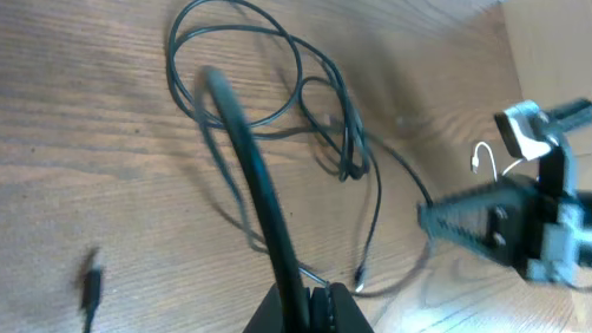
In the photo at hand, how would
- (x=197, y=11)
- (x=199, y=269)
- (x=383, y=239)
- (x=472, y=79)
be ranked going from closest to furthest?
(x=199, y=269) < (x=197, y=11) < (x=383, y=239) < (x=472, y=79)

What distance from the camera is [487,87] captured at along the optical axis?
79.1 cm

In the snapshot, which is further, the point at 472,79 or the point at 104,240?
the point at 472,79

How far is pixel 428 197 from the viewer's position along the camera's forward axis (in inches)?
22.44

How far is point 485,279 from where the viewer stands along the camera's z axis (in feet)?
2.055

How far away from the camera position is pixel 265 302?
0.269 feet

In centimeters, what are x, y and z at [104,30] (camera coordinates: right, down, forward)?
(-16.1, -11.4, 32.7)

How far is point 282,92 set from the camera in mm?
436

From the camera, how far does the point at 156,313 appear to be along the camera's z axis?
306mm

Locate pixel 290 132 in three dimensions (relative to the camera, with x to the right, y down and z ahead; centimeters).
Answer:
(-0.6, -3.8, 43.1)

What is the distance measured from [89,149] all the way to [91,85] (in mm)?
53

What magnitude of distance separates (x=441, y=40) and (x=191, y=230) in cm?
59.4

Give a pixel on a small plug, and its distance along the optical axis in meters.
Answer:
[92, 279], 0.284 meters

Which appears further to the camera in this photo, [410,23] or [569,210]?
[410,23]

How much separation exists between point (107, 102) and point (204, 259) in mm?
154

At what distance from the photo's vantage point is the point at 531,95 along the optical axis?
2.872 ft

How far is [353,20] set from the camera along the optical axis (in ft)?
1.796

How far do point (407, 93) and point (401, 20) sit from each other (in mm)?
133
